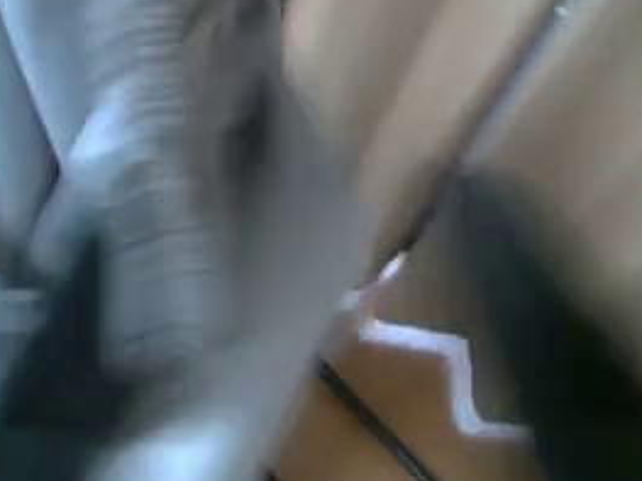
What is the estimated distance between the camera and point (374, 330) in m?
1.137

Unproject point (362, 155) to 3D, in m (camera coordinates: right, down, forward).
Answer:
(0.051, -0.113, 1.050)

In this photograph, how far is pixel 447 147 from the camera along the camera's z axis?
968mm

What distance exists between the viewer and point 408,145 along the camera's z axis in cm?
98.8

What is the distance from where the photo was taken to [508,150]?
2.973ft

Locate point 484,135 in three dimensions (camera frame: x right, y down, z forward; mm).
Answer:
(183, -120, 921)

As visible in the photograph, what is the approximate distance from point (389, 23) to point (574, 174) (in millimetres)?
254

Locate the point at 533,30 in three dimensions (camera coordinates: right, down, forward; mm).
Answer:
(202, -203, 780)

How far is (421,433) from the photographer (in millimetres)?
1084

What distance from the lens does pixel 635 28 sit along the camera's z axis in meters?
0.714

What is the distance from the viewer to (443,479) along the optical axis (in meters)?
1.060

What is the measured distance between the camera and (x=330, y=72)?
97.2cm

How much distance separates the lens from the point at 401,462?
3.470ft

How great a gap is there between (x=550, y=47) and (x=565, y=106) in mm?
63
